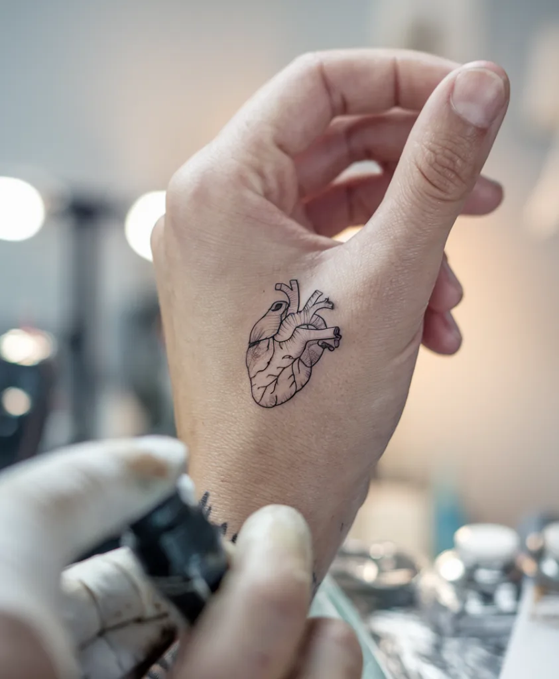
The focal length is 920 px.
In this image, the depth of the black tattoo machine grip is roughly 0.268 metres.
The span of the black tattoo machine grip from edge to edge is 0.033 metres.
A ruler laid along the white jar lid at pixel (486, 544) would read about 0.034 metres.
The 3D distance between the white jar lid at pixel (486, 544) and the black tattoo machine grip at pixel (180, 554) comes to 0.253 metres.
